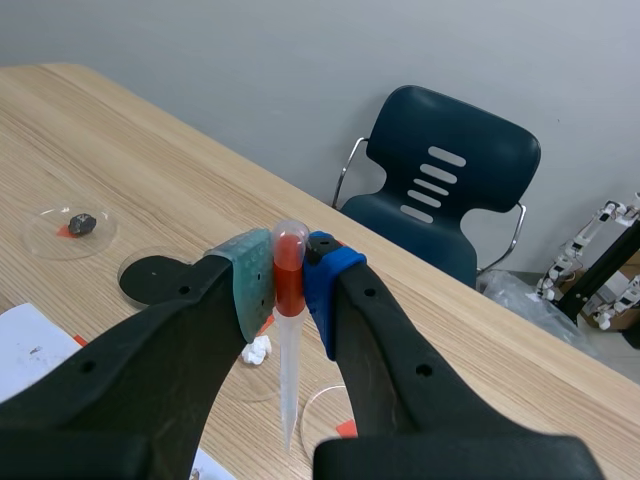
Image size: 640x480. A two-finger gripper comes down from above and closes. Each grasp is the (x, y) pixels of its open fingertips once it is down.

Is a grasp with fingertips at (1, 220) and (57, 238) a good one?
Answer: No

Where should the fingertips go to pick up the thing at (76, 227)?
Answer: [[56, 219], [107, 237]]

